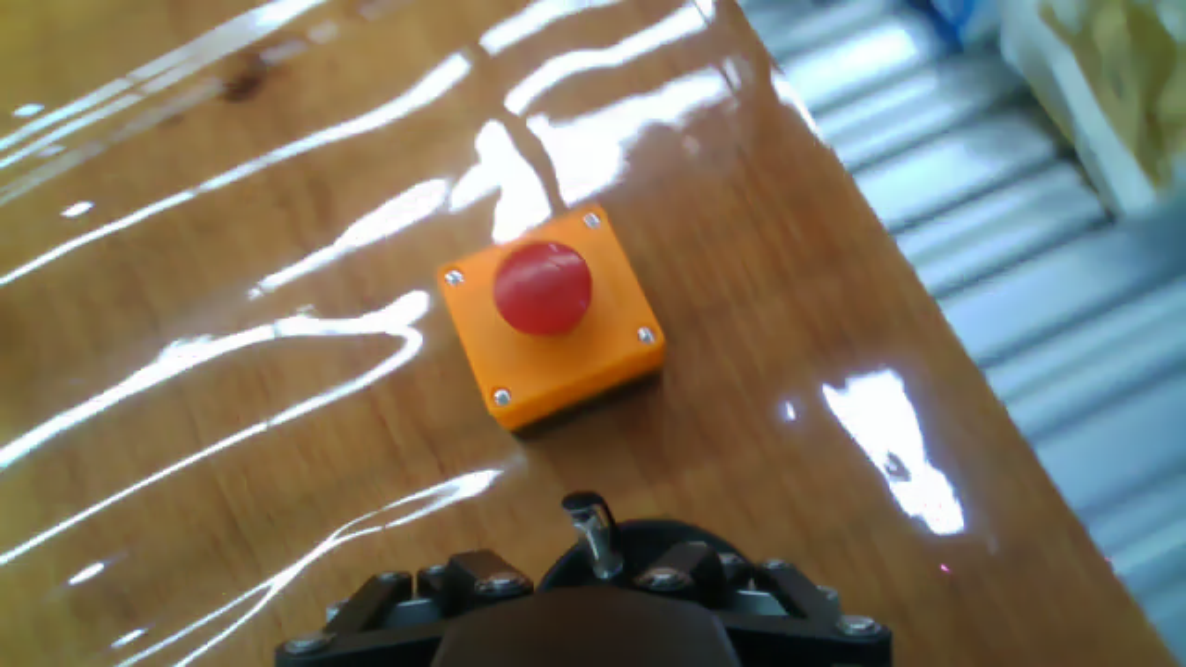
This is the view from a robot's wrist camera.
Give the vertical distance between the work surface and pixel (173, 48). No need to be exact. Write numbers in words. zero centimetres
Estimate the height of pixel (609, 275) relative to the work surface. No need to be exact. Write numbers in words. six centimetres
